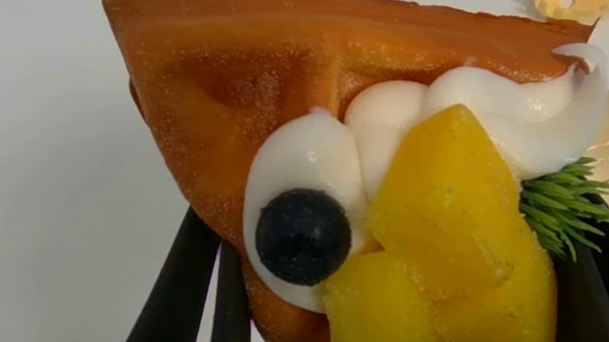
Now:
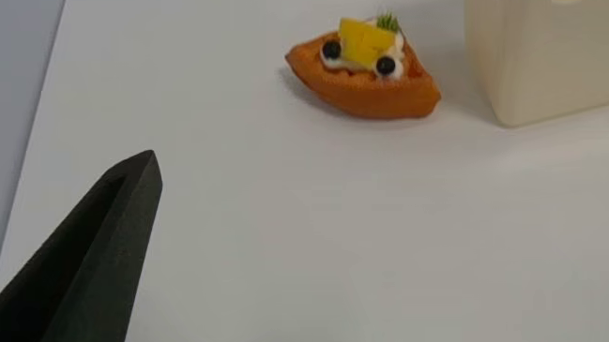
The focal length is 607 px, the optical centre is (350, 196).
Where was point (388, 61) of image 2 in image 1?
hidden
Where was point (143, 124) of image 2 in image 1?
[104, 291]
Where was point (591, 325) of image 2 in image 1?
out of view
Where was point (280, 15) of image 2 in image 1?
hidden
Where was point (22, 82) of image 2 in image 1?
out of view
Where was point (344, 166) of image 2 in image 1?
out of view
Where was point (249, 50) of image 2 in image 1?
hidden
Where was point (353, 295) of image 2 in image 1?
out of view
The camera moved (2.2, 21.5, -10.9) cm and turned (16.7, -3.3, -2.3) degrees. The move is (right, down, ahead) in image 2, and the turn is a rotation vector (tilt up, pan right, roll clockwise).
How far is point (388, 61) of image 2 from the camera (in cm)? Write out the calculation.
In image 1: hidden, so can't triangulate
Depth ≈ 39.0 cm
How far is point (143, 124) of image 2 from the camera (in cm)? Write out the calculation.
In image 1: (104, 291)
Lens distortion: small
With the camera's turn undone = (104, 291) rotated by (-16.7, 3.3, 2.3) degrees = (116, 472)
Disparity in y = 472 − 124 = 348 px
Pixels from centre = 472 − 196 = 276 px
Depth = (focal length × move down − pixels from centre × move ahead) / disparity = (607 × 21.5 − 276 × (-10.9)) / 348 = (13050.5 − (-3008.4)) / 348 = 16058.9 / 348 = 46.1 cm
